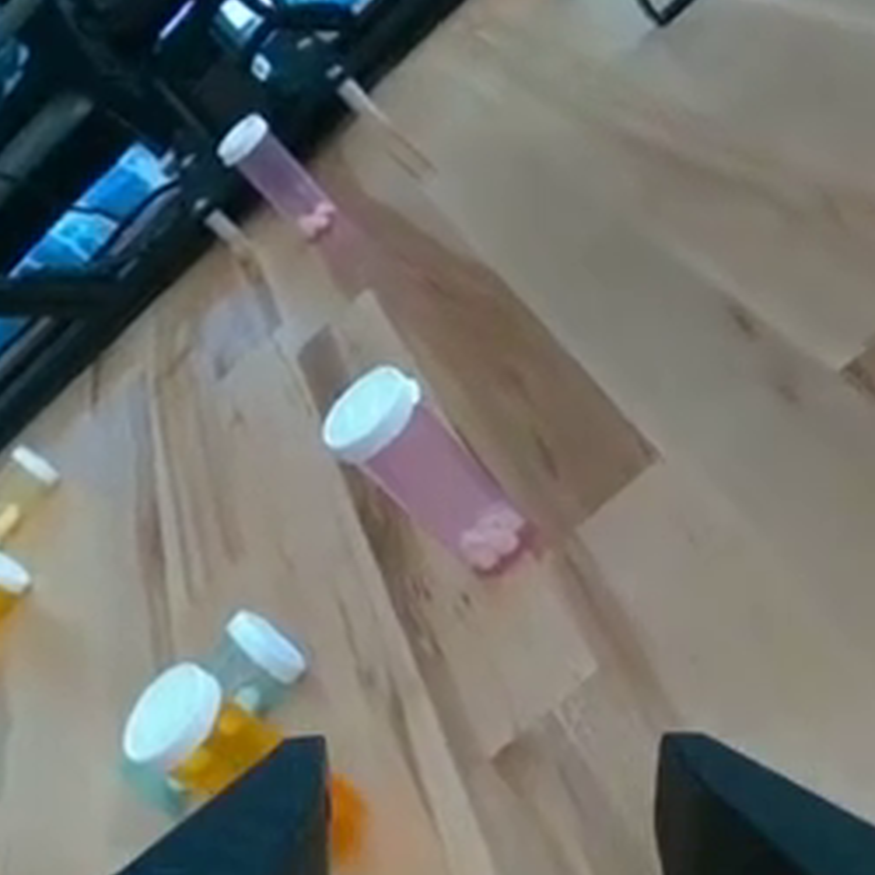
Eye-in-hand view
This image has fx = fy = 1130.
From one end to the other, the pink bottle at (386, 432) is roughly 6.7 centimetres.
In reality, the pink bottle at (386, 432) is 2.2 centimetres wide.
